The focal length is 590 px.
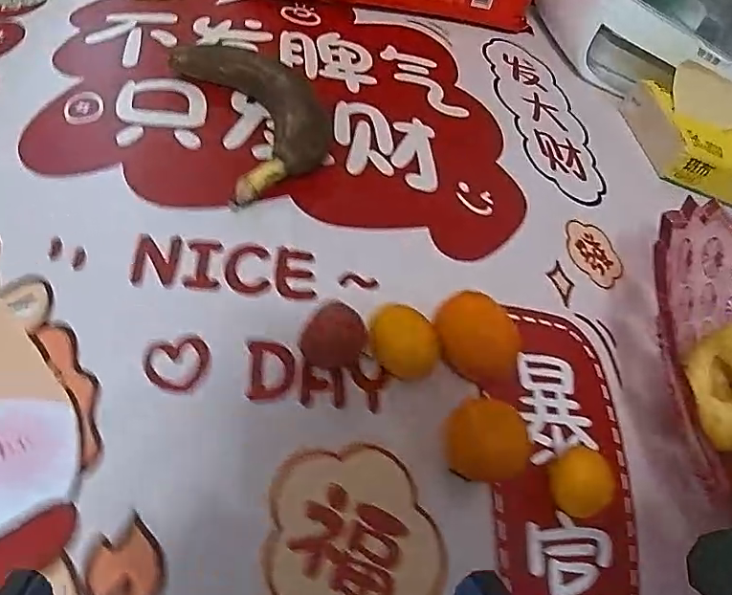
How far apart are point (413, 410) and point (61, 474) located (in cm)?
16.3

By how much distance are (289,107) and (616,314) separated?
0.789ft

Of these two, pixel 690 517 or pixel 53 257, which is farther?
pixel 690 517

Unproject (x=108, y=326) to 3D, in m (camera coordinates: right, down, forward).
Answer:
(-0.117, 0.011, 0.252)

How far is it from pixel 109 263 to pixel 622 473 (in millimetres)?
295

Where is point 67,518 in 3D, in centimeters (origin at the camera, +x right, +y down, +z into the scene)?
(-11.8, 8.6, 19.9)

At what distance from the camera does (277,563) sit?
217mm

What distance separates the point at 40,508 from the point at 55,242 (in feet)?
0.45

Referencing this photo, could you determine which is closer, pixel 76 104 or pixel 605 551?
pixel 605 551

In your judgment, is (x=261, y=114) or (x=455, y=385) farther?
(x=261, y=114)

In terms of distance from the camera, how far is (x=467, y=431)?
0.820 feet

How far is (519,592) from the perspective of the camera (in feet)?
0.80

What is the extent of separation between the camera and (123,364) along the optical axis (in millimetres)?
244

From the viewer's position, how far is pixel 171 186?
31.1cm

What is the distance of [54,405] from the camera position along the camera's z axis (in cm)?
22.4

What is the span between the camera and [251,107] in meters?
0.37

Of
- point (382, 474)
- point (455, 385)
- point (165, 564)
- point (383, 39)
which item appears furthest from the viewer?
point (383, 39)

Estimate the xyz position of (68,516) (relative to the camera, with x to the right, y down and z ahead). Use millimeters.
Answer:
(-117, 85, 200)

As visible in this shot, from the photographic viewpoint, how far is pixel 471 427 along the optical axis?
250mm

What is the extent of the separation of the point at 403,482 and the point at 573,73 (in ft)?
1.60

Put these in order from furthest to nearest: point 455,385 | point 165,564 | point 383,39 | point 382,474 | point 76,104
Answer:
1. point 383,39
2. point 76,104
3. point 455,385
4. point 382,474
5. point 165,564

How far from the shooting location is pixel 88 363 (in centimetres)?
24.0

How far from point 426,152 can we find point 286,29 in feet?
0.53
